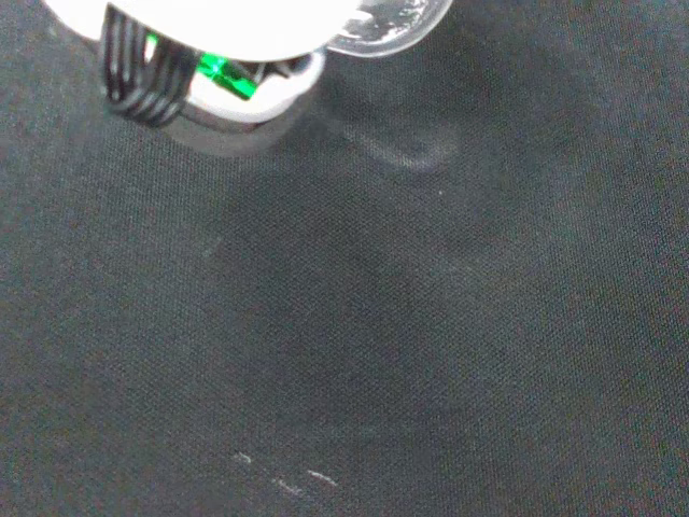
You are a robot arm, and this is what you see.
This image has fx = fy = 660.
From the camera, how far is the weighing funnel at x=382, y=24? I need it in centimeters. approx. 15.7 centimeters
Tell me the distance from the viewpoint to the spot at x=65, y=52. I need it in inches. approx. 5.8 inches
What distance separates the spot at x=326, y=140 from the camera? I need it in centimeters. approx. 14.8 centimeters
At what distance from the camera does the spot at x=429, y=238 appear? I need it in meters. approx. 0.143 meters
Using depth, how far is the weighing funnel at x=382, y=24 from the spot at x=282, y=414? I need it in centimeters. approx. 9.3 centimeters
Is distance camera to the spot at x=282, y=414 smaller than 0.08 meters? no
